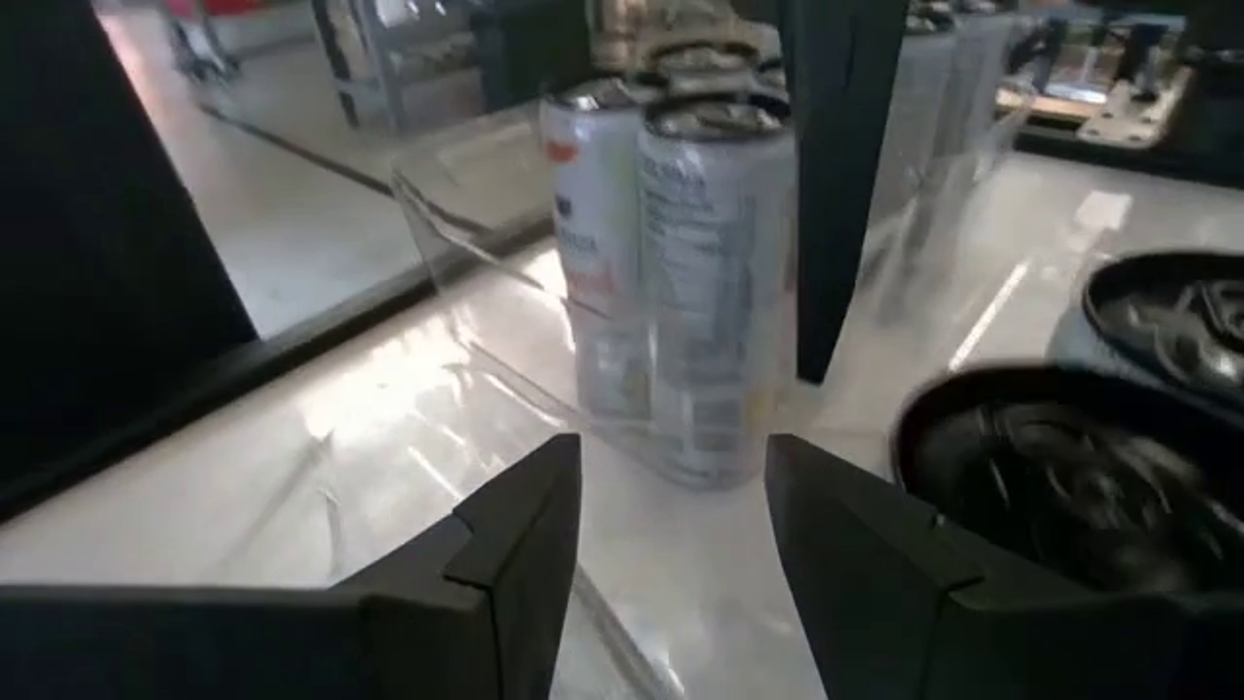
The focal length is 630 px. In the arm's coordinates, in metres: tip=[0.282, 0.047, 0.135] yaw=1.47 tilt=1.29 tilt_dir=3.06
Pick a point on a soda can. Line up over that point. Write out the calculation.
Soda can: at (706, 65)
Where the gripper would land: below the picture
Error right in the picture ≈ 0.023 m
Error up in the picture ≈ 0.206 m
Picture right, in the arm's axes = (cos(yaw), sin(yaw)) = (cos(1.47), sin(1.47)) = (0.101, 0.995)
Picture up, in the arm's axes = (-sin(yaw), cos(yaw)) = (-0.995, 0.101)
Move = error right × picture right + error up × picture up = 0.023 × (0.101, 0.995) + 0.206 × (-0.995, 0.101) = (-0.203, 0.044) m
Target = tip + move = (0.282, 0.047) + (-0.203, 0.044) = (0.079, 0.091) m
Length of the move = √((-0.203)² + 0.044²) = 0.208 m
Lined up already (within 0.02 m)? 0.208 ≥ 0.02, so no
